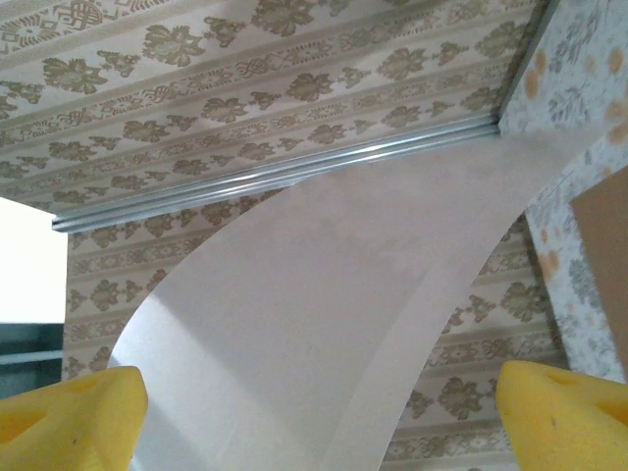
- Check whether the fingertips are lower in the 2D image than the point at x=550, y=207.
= yes
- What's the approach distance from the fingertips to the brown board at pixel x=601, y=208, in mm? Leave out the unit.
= 303
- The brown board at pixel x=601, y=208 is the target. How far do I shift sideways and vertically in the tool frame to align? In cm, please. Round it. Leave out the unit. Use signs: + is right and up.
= 30, -7
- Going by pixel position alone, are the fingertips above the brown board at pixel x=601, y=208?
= no
